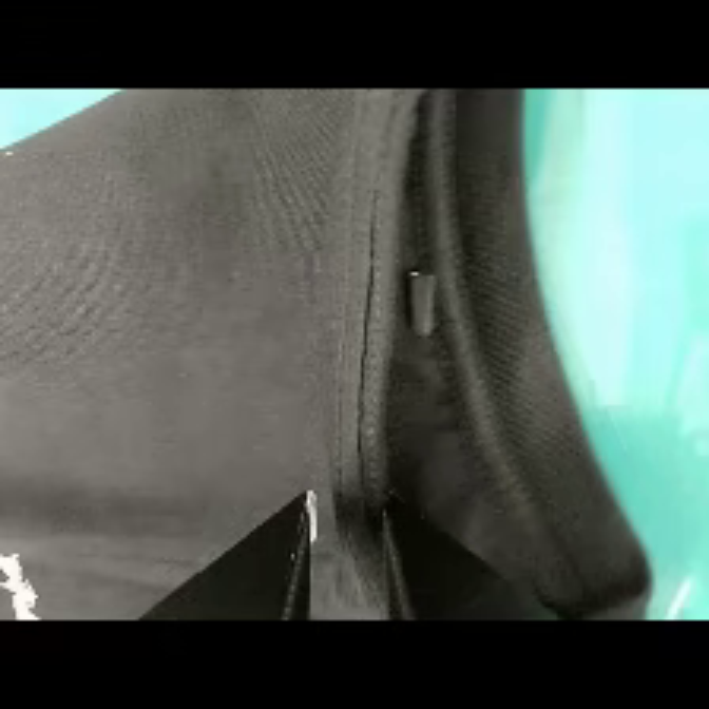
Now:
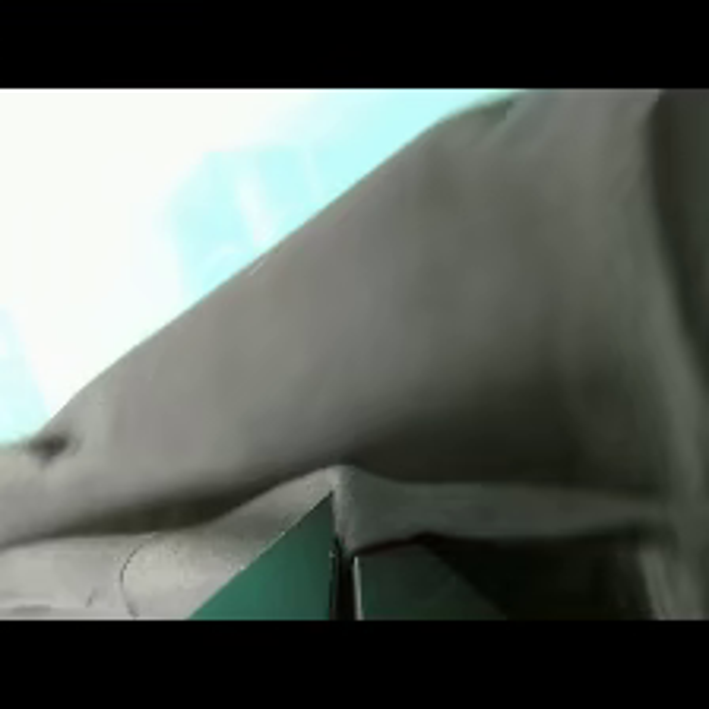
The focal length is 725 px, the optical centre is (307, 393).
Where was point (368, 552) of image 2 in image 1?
on the gripper
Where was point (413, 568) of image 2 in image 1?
on the gripper
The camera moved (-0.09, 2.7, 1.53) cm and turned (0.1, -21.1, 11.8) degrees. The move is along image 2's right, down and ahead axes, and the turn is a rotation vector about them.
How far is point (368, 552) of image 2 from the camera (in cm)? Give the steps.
Same point in image 1: it moves with the camera, so can't triangulate
Depth ≈ 15.6 cm
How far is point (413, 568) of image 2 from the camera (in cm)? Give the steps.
Same point in image 1: it moves with the camera, so can't triangulate
Depth ≈ 14.7 cm
